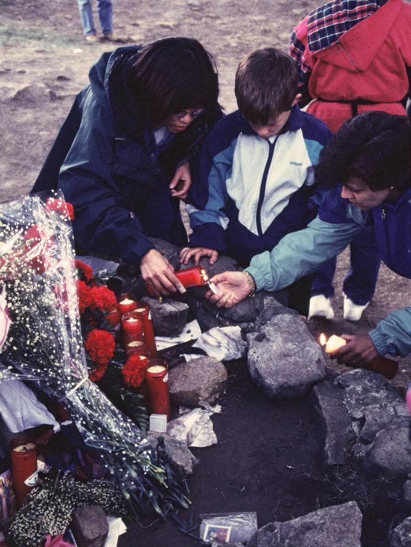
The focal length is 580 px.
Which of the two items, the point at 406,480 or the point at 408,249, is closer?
the point at 406,480

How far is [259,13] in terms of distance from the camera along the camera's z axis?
11.0m

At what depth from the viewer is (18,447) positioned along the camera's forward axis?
2.25 meters

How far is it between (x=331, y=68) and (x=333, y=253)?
114 centimetres

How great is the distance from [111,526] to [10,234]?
3.96ft

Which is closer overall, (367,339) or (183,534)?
(183,534)

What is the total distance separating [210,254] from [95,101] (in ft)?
3.39

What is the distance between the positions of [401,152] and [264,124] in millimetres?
843

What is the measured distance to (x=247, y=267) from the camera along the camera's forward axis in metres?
3.34

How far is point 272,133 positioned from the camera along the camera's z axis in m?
3.04

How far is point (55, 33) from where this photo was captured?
9.80 metres

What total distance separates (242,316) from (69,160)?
4.11ft

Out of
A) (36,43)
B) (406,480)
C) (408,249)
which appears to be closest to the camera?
(406,480)

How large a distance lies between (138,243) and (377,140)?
130 cm

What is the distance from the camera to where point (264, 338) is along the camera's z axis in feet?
9.41

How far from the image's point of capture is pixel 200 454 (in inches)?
100

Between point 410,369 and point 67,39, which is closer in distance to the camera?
point 410,369

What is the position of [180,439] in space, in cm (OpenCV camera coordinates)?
(-11, 73, 256)

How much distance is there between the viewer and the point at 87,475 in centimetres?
238

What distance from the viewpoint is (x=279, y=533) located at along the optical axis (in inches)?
77.9

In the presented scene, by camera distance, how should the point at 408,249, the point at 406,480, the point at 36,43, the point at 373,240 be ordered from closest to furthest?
1. the point at 406,480
2. the point at 408,249
3. the point at 373,240
4. the point at 36,43

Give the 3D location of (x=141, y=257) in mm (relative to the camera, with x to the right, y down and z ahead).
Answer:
(-332, -83, 3021)

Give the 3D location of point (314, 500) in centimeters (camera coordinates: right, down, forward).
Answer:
(43, 90, 231)
